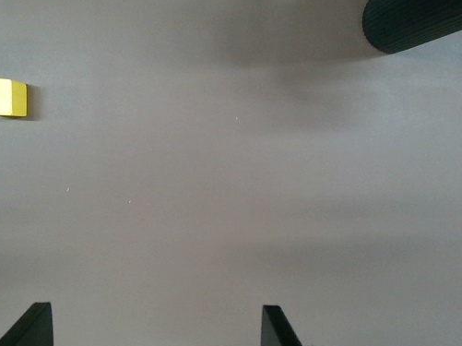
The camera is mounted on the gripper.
Prompt: To find the yellow block at 0,95 in the image after spotting the black cylinder at 428,3, should I look right or left?
Response: Left.

Prompt: Scanning the photo from top to bottom, do you reach the black cylinder at 428,3 after the yellow block at 0,95?
Response: No.

Prompt: Knock the black cylinder at 428,3 into the yellow block at 0,95: which way does the yellow block at 0,95 go on camera, right or left?
Response: Left.

